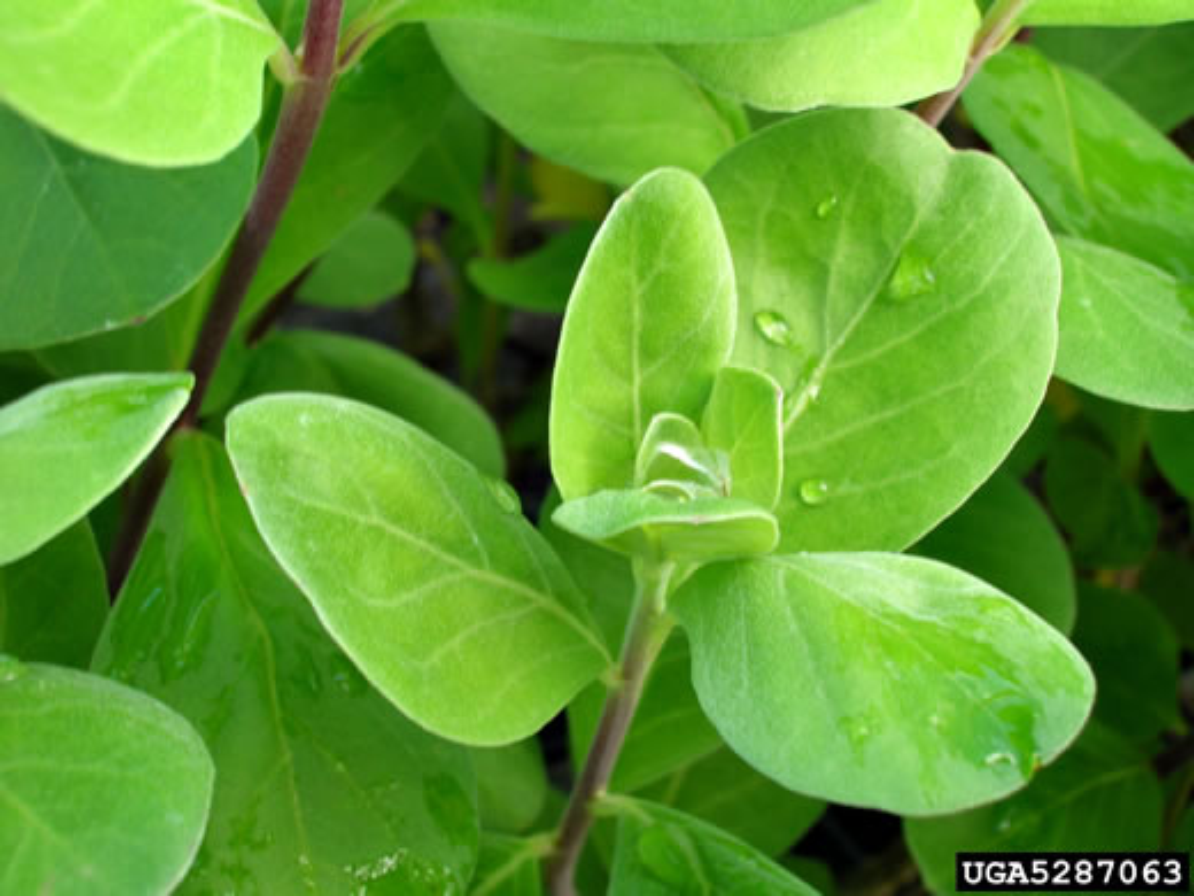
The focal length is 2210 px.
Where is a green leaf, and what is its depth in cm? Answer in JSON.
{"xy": [281, 711], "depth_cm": 28.3}
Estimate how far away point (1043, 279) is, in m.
0.270
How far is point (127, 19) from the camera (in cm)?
24.2
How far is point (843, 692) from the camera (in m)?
0.245
